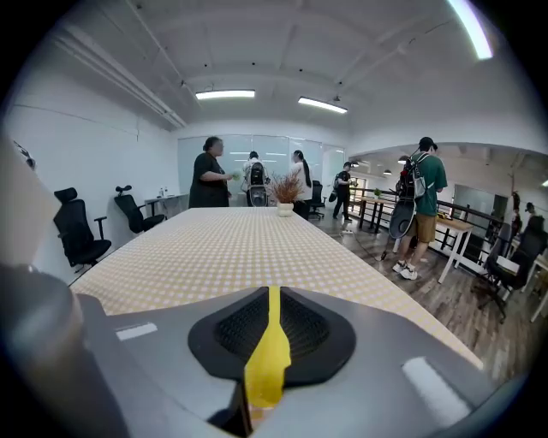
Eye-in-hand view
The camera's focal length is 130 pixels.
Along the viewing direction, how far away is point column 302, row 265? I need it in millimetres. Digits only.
315
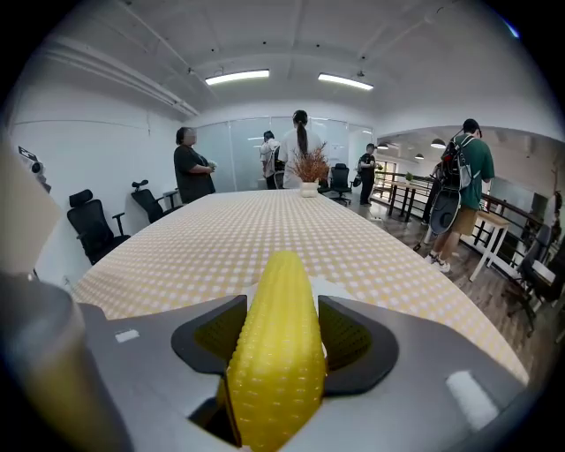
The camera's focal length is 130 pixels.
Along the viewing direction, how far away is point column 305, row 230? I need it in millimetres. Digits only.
333
